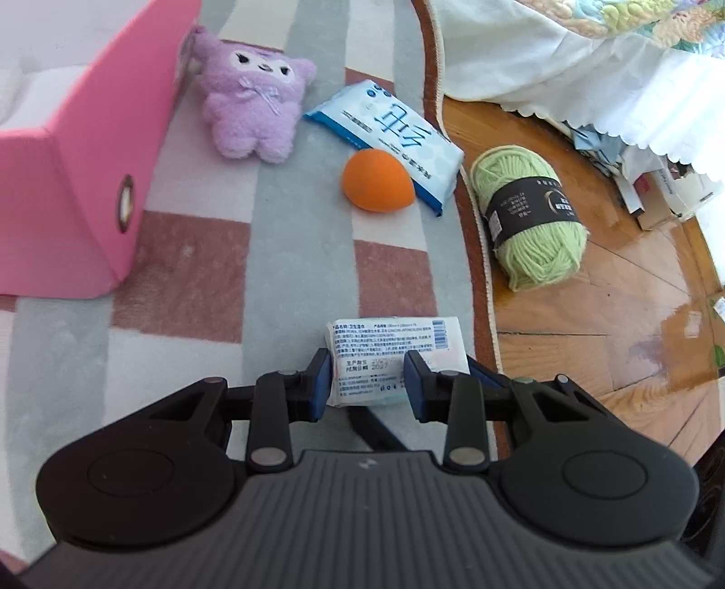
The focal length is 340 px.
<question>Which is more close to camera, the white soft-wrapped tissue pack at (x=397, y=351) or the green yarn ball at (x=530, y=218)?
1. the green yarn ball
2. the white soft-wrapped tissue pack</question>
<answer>2</answer>
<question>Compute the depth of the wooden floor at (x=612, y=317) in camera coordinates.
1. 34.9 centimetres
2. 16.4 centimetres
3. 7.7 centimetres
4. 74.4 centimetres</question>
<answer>1</answer>
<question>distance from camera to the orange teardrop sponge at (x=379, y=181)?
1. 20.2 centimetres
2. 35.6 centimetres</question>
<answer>1</answer>
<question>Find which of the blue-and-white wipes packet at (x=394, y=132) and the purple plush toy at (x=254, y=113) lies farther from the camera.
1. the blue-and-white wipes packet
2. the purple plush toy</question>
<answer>1</answer>
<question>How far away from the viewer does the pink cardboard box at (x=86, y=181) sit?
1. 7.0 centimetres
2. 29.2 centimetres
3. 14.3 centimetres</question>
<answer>1</answer>
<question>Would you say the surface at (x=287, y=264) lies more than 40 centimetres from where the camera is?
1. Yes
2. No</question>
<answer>2</answer>
